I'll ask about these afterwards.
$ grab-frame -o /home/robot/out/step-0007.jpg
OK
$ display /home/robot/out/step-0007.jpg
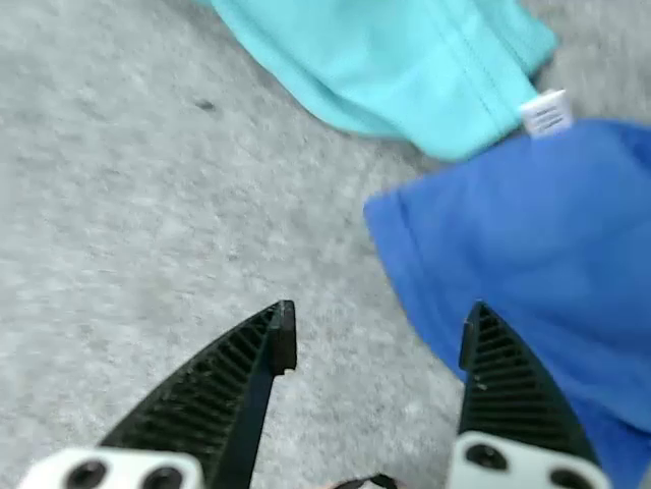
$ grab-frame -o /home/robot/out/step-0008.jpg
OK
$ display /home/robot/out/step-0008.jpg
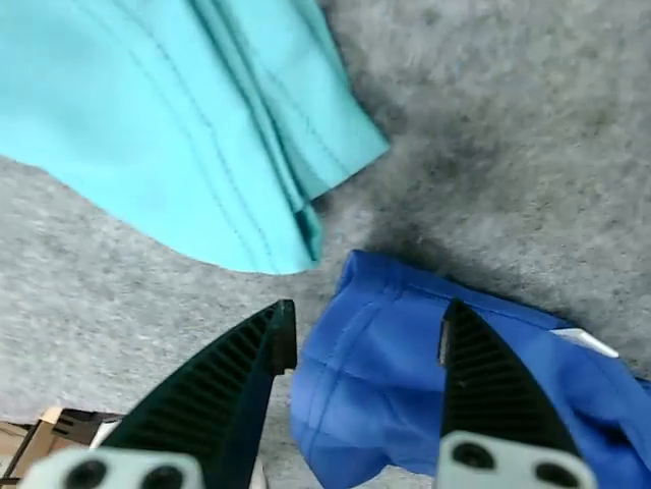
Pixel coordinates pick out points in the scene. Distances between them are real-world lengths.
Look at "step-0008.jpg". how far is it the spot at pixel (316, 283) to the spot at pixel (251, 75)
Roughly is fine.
3 in.
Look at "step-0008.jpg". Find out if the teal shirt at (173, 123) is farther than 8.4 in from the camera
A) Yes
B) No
B
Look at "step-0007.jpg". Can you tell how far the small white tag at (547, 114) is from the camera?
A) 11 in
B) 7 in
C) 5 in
B
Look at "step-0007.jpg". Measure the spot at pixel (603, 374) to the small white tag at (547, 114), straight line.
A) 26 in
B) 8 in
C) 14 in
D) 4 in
D
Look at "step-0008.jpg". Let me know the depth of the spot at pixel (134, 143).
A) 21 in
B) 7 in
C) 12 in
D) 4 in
D
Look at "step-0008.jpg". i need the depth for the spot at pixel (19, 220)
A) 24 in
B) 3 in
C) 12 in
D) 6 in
D
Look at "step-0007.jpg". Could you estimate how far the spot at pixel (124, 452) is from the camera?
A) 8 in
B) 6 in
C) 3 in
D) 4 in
C
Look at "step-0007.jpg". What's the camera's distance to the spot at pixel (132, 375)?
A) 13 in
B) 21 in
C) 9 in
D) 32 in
C
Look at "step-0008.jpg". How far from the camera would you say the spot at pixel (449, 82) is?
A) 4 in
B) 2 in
A
